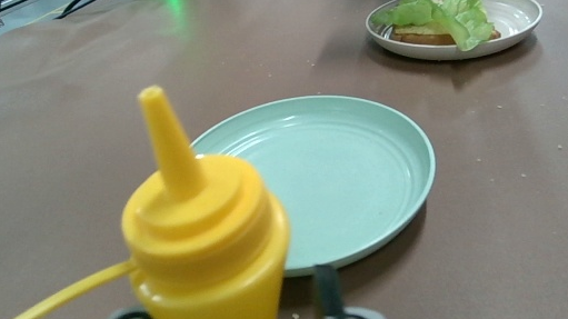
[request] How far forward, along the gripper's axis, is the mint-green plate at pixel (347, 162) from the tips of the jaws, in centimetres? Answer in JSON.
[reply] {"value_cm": 18.0}
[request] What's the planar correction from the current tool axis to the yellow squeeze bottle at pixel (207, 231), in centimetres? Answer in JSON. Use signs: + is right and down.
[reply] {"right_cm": -0.8, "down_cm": -4.4}
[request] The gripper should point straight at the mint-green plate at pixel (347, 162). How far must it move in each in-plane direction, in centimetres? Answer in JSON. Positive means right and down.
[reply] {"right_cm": 6.2, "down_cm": -1.4}
